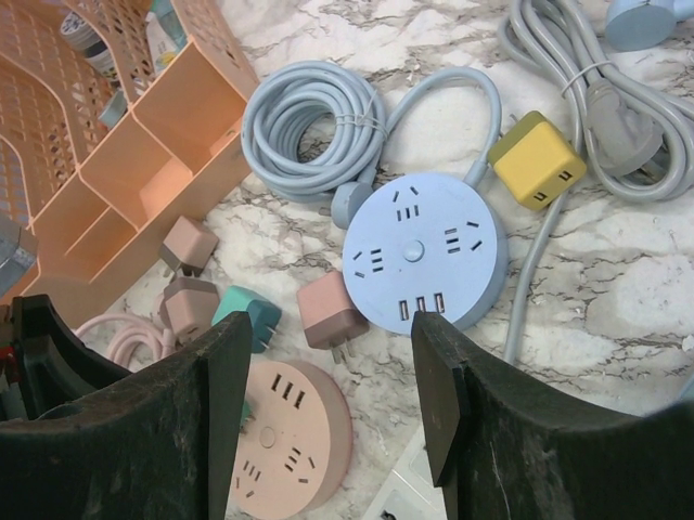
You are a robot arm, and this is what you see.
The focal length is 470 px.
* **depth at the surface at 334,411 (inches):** 12.6
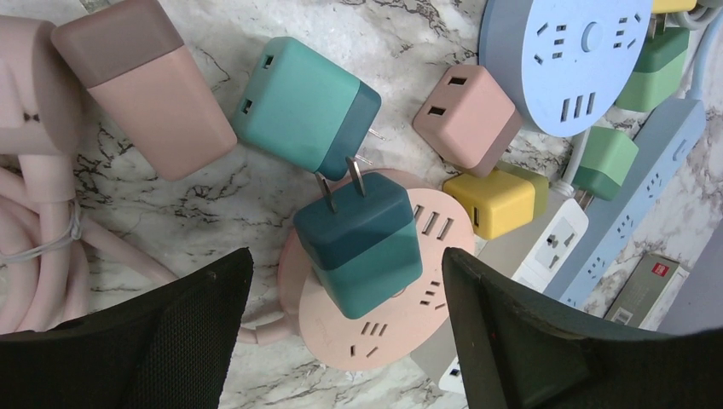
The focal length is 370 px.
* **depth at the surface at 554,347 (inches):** 2.6
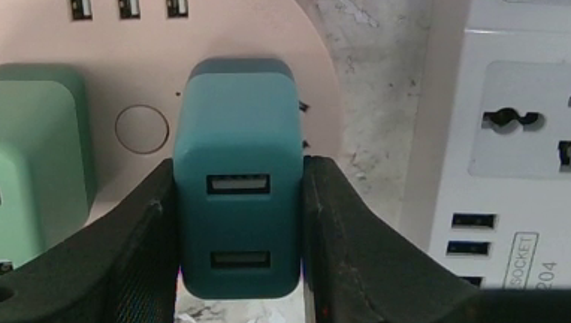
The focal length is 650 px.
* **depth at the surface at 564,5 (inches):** 6.2
